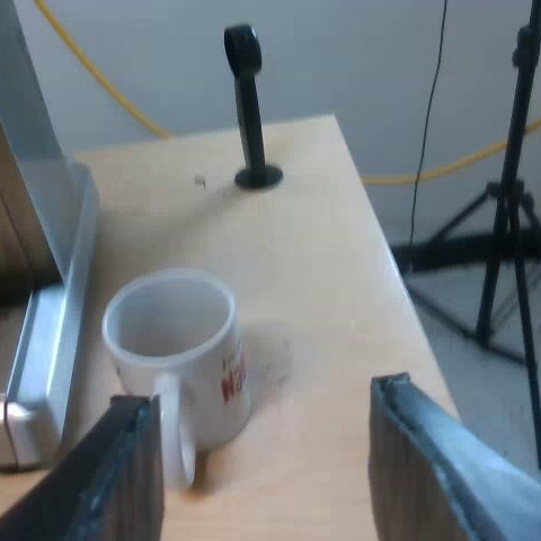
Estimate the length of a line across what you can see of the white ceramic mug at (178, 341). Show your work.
True size ≈ 12.0 cm
Opposite edges: (151, 275), (220, 444)
Apparent size = √((220 - 151)² + (444 - 275)²) = 183 px
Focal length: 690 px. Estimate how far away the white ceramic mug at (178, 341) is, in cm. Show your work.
Distance = focal length · true size / apparent size = 690 · 12.0 / 183 = 45.2 cm
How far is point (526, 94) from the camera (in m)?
1.069
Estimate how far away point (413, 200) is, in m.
1.601
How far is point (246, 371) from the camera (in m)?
0.508
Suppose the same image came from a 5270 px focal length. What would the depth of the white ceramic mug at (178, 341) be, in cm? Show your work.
Distance = focal length · true size / apparent size = 5270 · 12.0 / 183 = 345.6 cm
